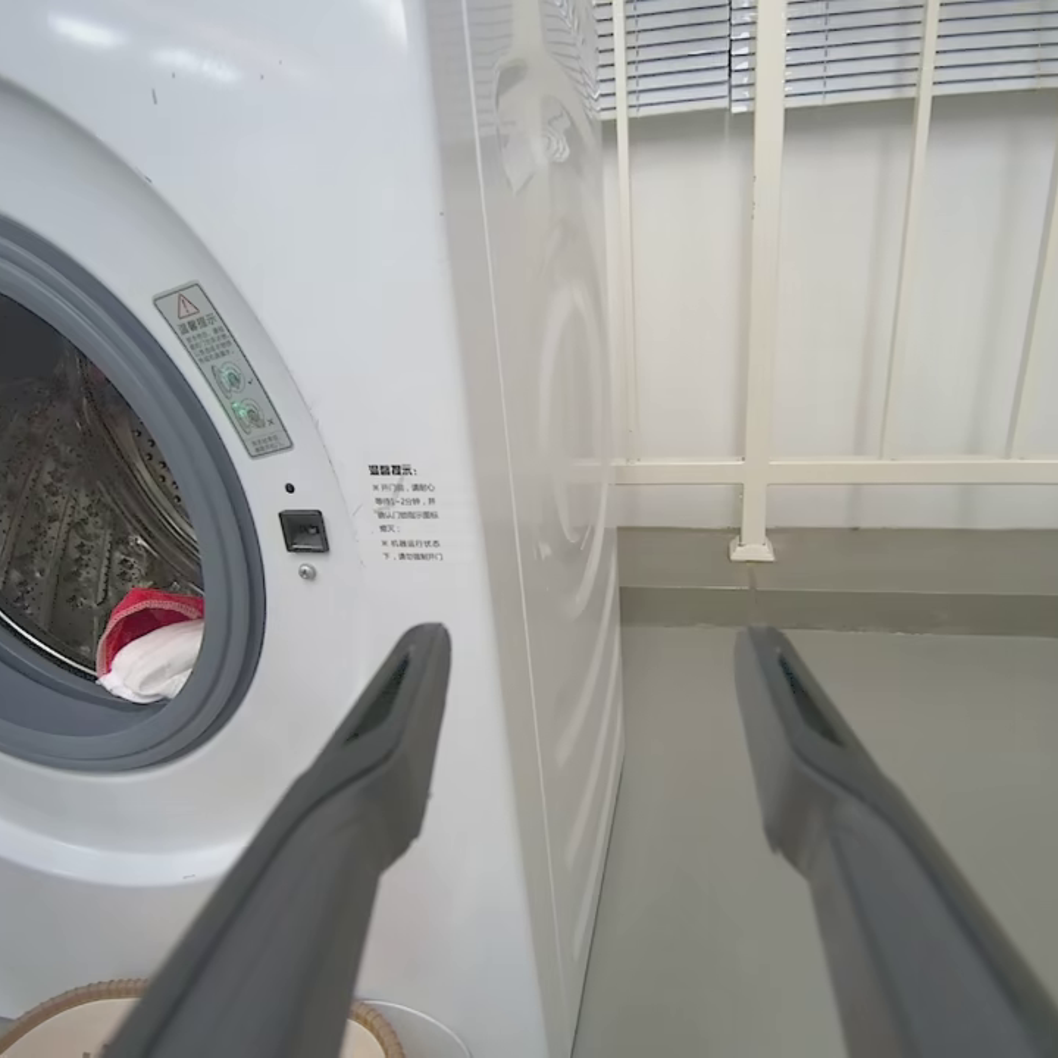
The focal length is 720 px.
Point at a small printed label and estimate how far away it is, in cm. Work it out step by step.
Location: (200, 328)
Opposite edges: (176, 290), (277, 452)
Span in pixels = √((277 − 176)² + (452 − 290)²) = 191 px
True span ≈ 8.2 cm
Depth = focal length × true span ÷ span in pixels = 720 × 8.2 ÷ 191 = 30.9 cm
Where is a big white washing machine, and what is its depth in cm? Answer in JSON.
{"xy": [116, 274], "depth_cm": 31.4}
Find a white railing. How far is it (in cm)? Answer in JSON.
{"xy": [756, 472], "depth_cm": 108.5}
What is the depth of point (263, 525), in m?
0.351
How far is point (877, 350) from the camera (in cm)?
109.1
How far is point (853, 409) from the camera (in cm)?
113.1
